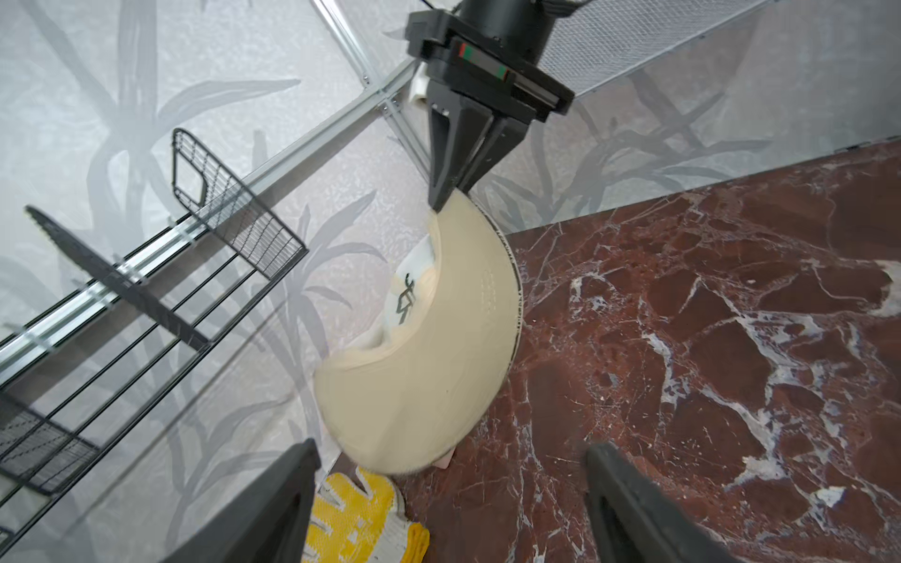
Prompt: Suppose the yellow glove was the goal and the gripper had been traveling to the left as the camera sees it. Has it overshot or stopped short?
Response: stopped short

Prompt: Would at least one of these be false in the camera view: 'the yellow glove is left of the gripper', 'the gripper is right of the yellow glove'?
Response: no

